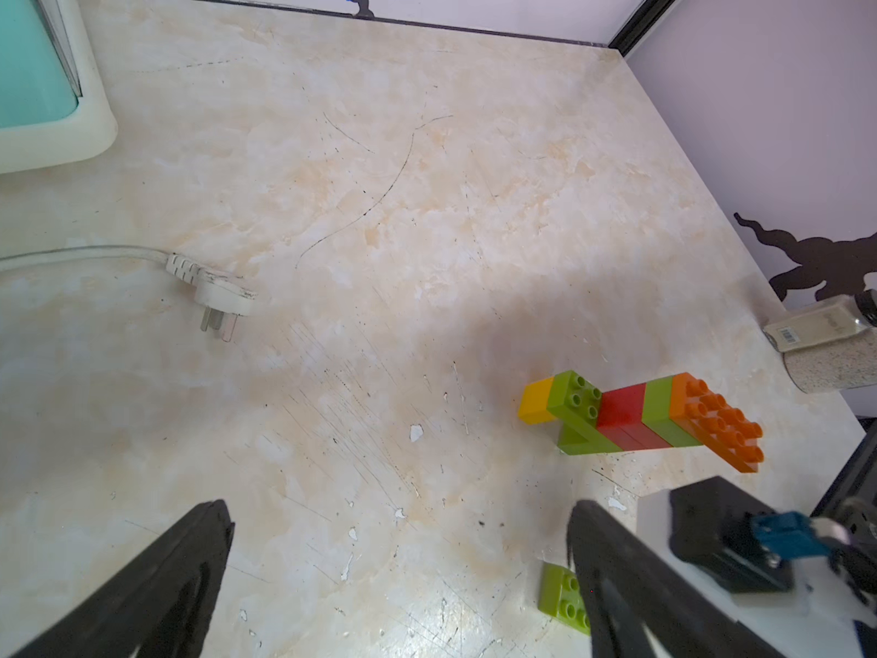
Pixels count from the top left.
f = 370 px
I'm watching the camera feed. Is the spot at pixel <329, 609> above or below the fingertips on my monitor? below
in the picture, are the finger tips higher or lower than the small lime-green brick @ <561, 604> higher
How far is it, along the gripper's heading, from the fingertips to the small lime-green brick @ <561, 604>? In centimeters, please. 8.6
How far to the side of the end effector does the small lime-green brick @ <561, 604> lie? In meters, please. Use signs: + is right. +0.123
